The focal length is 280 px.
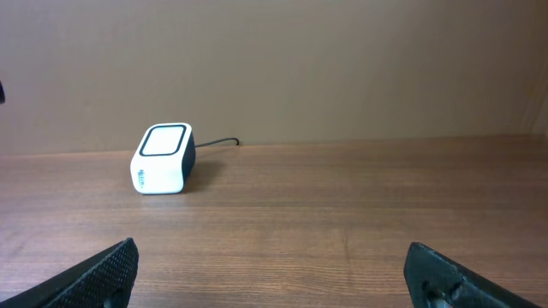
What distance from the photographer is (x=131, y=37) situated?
0.548 meters

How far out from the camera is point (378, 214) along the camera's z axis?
391mm

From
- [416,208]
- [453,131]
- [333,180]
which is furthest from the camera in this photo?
[453,131]

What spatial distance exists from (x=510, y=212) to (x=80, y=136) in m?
0.839

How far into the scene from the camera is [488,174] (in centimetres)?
46.2

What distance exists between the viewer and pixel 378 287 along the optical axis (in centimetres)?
28.6

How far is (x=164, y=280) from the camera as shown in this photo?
0.312m

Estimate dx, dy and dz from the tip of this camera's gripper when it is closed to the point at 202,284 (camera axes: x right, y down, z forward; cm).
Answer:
(-7.6, 11.0, 20.9)

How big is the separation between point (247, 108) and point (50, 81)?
1.421 ft

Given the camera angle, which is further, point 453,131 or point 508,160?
point 453,131

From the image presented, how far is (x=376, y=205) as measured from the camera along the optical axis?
1.336 feet

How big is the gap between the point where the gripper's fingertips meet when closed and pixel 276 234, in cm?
28.2

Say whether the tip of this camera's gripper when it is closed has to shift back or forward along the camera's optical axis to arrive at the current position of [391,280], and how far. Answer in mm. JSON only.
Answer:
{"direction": "forward", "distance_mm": 198}

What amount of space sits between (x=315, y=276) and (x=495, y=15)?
554 mm

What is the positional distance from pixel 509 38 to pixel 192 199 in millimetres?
641

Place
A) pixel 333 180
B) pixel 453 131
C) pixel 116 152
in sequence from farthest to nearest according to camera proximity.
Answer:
pixel 116 152
pixel 453 131
pixel 333 180

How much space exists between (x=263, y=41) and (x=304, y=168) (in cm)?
25.7

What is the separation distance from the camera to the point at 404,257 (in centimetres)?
31.9

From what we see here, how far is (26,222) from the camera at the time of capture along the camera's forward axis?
428 millimetres

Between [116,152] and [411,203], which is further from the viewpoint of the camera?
[116,152]

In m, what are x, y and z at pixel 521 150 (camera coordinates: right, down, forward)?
(0.479, -0.005, 0.526)

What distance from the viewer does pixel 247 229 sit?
380mm

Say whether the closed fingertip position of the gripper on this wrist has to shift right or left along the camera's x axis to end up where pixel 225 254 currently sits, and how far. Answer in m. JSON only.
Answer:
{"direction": "left", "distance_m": 0.056}

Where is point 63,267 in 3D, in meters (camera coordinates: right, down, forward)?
(-0.257, 0.142, 0.340)

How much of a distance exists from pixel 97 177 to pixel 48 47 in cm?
28.9

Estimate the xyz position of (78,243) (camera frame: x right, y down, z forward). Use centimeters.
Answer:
(-26.5, 12.4, 37.7)

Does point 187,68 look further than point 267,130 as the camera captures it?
No
